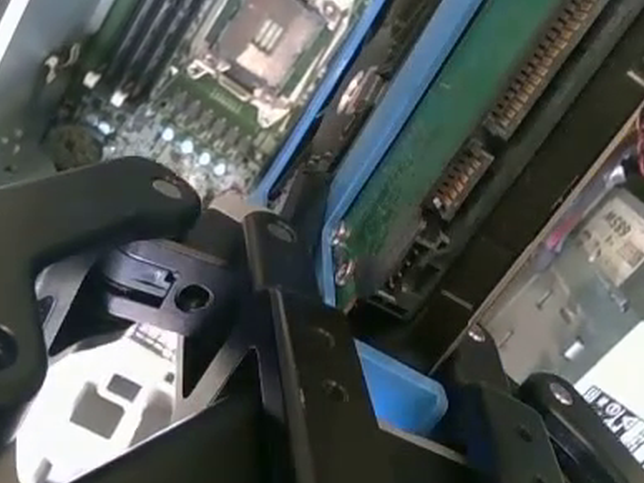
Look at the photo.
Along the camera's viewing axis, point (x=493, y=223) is 10.9 centimeters out.
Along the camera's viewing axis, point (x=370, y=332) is 11.7 centimeters out.
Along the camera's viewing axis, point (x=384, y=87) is 15.3 centimeters out.
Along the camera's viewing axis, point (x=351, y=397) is 7.9 centimeters out.
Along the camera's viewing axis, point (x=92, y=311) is 9.9 centimeters out.
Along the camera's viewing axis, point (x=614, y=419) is 34.8 centimeters out.
